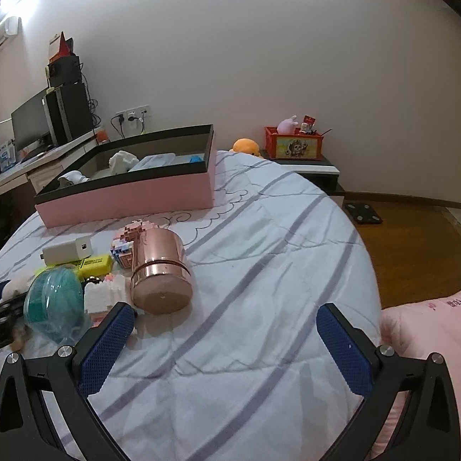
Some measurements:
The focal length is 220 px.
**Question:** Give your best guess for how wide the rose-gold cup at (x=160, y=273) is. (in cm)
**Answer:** 4.0 centimetres

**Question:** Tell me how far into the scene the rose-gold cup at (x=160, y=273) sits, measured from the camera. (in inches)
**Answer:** 5.4 inches

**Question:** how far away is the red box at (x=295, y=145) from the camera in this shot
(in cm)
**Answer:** 111.1 centimetres

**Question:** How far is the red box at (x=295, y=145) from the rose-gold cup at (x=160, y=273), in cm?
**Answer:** 121.7 centimetres

